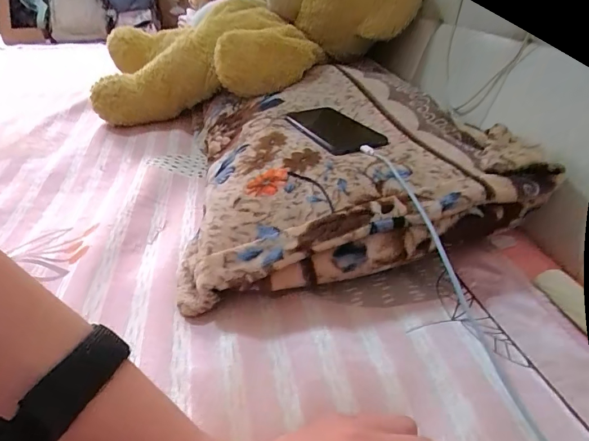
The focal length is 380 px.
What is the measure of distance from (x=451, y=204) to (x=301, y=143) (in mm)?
194

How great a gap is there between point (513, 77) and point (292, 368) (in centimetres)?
46.0

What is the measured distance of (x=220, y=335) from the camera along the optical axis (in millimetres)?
329

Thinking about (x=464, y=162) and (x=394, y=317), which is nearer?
(x=394, y=317)

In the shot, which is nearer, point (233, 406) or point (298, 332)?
point (233, 406)

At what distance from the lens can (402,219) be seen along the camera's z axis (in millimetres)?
342

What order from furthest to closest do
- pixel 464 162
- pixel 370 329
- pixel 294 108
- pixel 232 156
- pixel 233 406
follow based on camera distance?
pixel 294 108, pixel 232 156, pixel 464 162, pixel 370 329, pixel 233 406

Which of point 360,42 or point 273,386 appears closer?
point 273,386

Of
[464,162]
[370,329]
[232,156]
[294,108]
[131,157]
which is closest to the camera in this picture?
[370,329]

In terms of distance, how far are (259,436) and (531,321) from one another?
241mm

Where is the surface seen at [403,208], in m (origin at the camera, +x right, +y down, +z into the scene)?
(0.098, -0.010, 0.346)

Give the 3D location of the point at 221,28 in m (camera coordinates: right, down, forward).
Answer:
(-0.128, -0.335, 0.667)

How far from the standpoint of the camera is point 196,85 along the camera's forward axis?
734 mm

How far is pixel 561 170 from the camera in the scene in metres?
0.359

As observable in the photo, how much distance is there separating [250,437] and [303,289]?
0.133 m

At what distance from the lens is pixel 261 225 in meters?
0.352

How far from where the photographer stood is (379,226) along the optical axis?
1.104 ft

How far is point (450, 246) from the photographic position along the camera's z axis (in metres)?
0.369

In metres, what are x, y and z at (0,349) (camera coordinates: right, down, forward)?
(-0.123, 0.054, 0.160)

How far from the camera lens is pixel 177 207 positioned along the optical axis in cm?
51.3

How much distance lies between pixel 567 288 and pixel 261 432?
285 mm

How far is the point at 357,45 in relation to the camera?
75.2 cm

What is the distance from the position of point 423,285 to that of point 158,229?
0.309 metres
